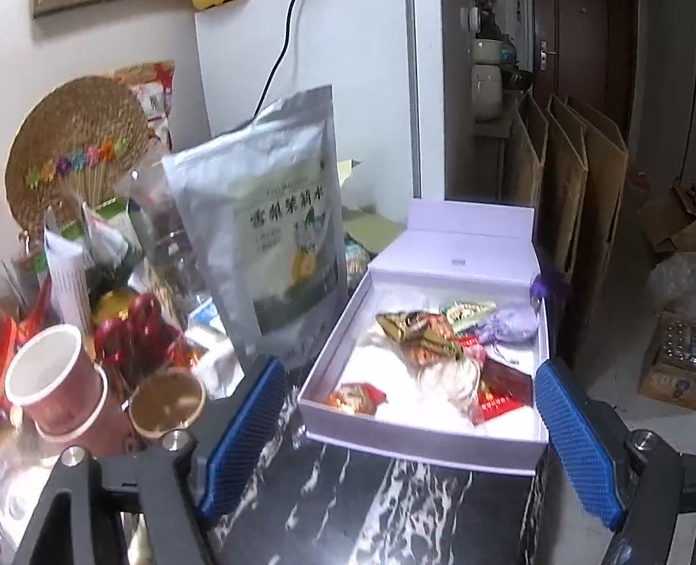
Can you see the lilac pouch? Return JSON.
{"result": true}
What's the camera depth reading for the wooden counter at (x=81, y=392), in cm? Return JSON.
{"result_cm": null}
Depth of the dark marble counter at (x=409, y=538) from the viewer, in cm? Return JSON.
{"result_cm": 27.3}
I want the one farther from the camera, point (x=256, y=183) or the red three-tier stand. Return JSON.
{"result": null}
